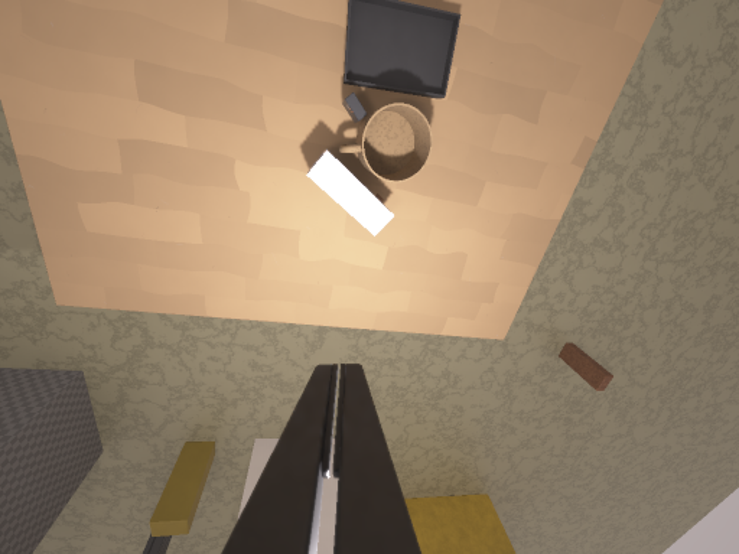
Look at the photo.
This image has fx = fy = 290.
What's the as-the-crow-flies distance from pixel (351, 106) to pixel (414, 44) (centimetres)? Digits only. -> 13.7
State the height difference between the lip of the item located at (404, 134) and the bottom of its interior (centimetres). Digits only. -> 7.4
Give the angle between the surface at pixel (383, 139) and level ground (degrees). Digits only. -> 0
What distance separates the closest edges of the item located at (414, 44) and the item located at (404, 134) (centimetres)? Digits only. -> 2.3
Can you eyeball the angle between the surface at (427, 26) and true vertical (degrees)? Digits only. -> 90
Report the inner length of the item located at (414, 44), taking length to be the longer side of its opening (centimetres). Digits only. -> 14.4
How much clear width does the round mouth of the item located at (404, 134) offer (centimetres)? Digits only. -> 9.2
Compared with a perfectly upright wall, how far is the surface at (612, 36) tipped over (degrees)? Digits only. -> 90
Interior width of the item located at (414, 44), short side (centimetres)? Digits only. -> 9.0
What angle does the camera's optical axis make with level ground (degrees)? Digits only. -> 63
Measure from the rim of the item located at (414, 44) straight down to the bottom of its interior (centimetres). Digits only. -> 1.8
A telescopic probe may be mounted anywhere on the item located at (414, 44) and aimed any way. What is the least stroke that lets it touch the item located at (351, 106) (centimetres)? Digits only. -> 1.5
